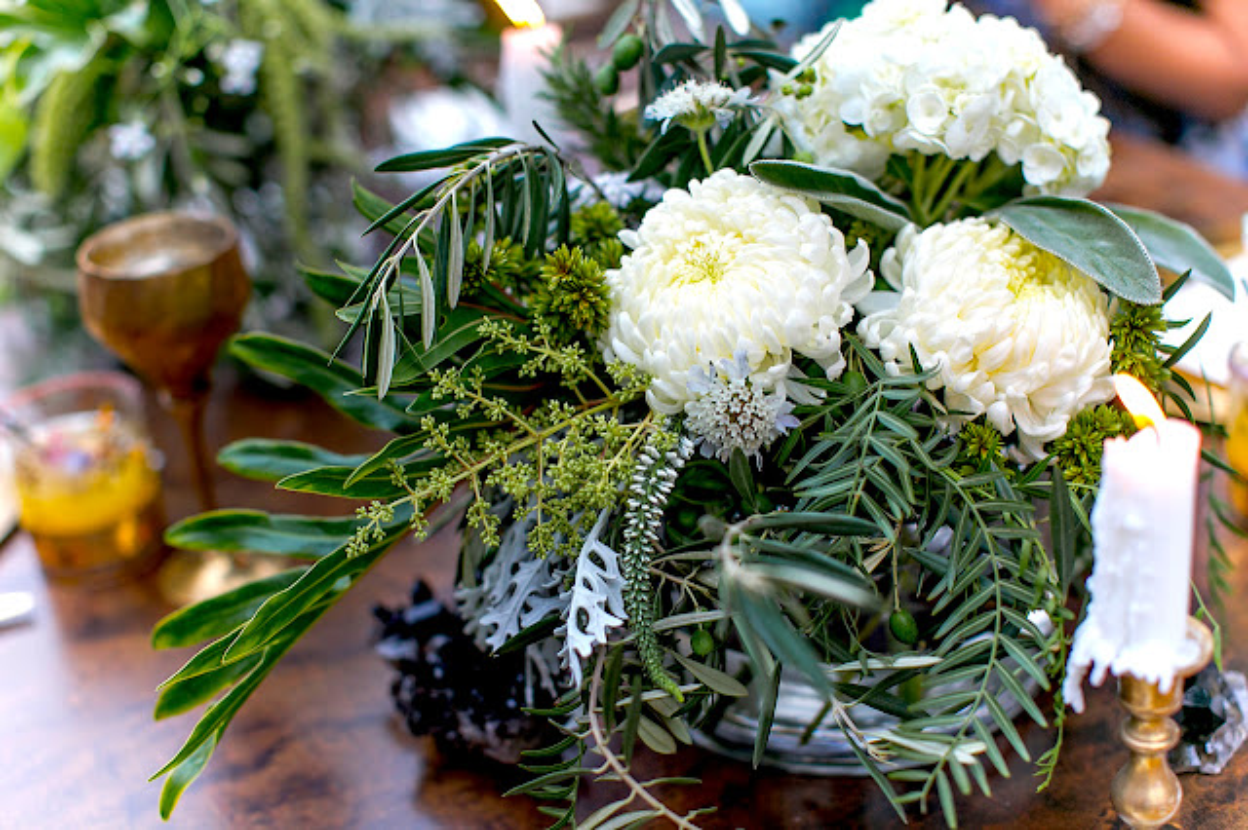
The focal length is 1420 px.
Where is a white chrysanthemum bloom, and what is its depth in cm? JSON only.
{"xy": [732, 287], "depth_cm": 55.8}
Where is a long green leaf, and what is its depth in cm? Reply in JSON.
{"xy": [260, 532], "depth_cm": 66.9}
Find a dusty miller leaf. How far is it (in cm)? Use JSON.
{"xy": [591, 601], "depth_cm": 55.1}
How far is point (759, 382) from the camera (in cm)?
55.6
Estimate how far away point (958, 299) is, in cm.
55.9
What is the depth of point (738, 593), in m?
0.49
